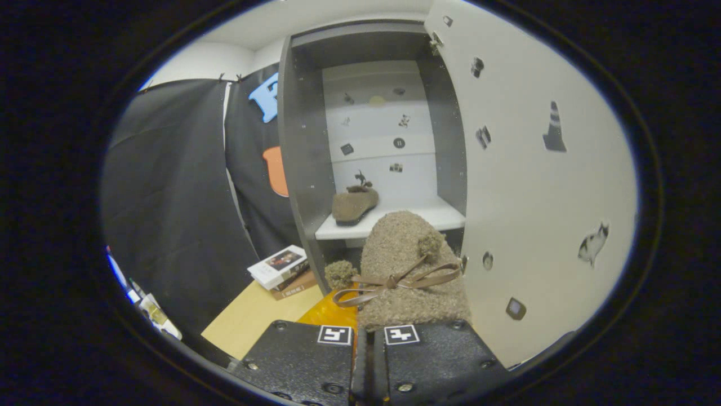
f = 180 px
[request] Looking at this photo, what's the depth of the spot at (381, 196) in cm? Answer in JSON.
[reply] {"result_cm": 62.0}
[request] Between the spot at (317, 149) and the spot at (271, 115), which is nearer the lens? Answer in JSON.
[reply] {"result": "spot at (317, 149)"}
[request] Which is more close to camera, the spot at (360, 175) or the spot at (294, 216)? Answer in JSON.
[reply] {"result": "spot at (294, 216)"}
